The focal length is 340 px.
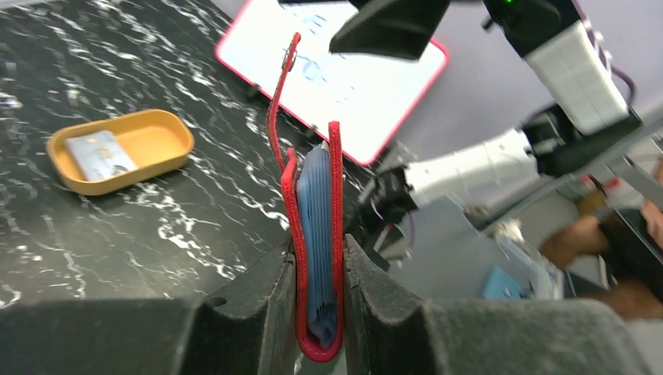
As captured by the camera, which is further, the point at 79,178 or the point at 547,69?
the point at 79,178

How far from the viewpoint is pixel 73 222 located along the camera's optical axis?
45.9cm

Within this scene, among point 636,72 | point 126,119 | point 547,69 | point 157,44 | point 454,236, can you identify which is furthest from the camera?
point 454,236

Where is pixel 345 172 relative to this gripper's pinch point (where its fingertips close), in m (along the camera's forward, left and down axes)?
(0.606, -0.046, -0.059)

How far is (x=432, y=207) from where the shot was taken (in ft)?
2.724

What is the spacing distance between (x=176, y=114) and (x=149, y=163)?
5.12 inches

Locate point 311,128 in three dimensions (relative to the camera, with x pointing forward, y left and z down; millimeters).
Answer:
(728, 30, -134)

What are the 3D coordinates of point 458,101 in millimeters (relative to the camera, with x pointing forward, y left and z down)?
(758, -300, -200)

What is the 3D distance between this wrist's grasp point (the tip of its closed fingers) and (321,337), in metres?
0.050

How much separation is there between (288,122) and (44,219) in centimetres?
47.1

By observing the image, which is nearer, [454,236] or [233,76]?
[233,76]

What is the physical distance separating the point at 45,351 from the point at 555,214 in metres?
2.836

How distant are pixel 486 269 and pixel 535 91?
1.341 feet

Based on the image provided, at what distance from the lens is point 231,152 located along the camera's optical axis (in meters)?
0.643

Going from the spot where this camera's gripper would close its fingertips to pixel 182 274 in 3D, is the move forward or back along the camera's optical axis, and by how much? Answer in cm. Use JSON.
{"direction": "forward", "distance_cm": 33.8}

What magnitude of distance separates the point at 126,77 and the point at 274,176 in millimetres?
329

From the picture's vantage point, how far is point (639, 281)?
1.166 m

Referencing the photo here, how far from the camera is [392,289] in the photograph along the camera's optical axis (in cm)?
7.9

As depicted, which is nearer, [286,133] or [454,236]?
[286,133]

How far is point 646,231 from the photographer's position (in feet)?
3.914

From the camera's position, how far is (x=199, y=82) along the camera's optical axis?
701 mm

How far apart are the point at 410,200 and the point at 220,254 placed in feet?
1.073

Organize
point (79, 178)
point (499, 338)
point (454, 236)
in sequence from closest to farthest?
point (499, 338), point (79, 178), point (454, 236)

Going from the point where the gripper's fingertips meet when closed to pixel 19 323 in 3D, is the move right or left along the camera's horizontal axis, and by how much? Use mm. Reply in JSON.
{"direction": "left", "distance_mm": 26}

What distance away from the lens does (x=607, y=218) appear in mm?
1165

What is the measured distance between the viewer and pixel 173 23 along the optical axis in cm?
76.1

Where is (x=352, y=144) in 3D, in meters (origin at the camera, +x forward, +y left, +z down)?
(0.738, -0.058, -0.101)
